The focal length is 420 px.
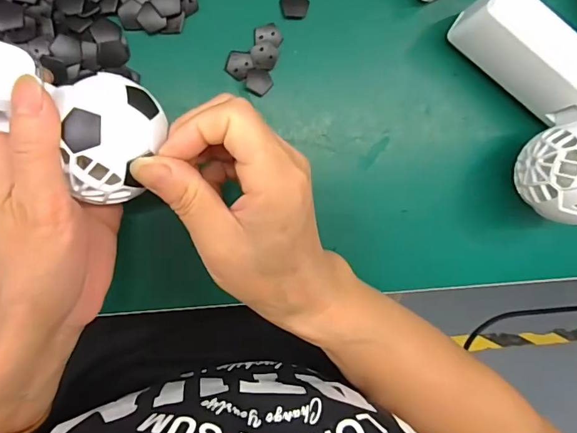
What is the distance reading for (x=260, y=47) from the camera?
0.276 m

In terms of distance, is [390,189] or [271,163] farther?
[390,189]

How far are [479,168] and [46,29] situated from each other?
0.302 metres

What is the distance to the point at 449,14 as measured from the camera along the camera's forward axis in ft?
0.995

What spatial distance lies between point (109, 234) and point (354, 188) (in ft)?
0.544

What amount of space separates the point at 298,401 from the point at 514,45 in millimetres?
241

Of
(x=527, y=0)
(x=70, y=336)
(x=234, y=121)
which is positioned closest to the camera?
(x=234, y=121)

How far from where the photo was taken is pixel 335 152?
29.7 centimetres

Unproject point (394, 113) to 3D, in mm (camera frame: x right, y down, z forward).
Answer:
(71, -72, 303)

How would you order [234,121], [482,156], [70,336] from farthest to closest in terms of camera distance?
[482,156] → [70,336] → [234,121]

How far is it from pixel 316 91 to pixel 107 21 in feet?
0.477

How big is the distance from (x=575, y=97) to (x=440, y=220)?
10.8 cm

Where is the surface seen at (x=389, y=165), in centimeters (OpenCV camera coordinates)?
(6.8, -3.7, 30.5)

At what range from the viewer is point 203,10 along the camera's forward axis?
0.878 ft

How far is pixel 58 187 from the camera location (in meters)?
0.169

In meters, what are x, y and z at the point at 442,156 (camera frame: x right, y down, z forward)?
(0.105, -0.043, 0.314)

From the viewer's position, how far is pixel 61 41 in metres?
0.236

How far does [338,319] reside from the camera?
22.7 centimetres

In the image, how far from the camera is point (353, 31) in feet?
0.961

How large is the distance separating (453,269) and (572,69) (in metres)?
0.146

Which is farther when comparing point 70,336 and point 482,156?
point 482,156

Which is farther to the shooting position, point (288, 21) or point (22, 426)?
point (288, 21)

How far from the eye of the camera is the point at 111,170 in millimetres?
179
